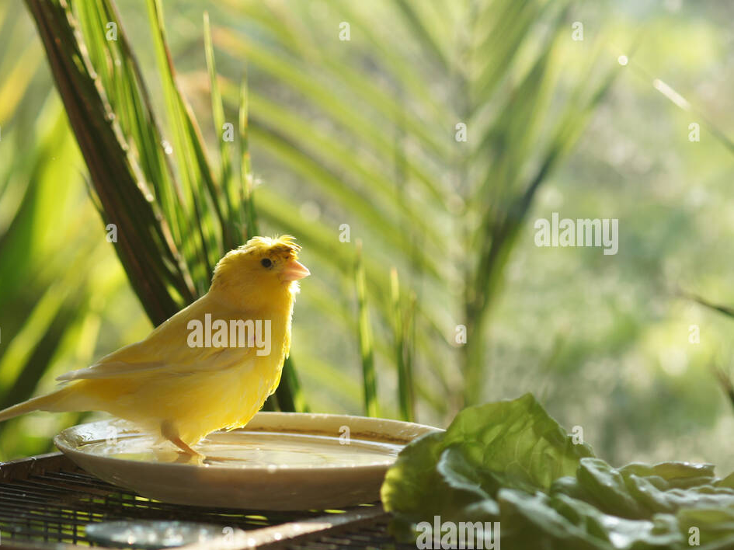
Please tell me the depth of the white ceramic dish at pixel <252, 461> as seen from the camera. Approx. 0.597 m
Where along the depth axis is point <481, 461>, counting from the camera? Approx. 0.556 m
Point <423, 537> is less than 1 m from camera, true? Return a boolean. True
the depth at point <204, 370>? Approx. 0.615 m
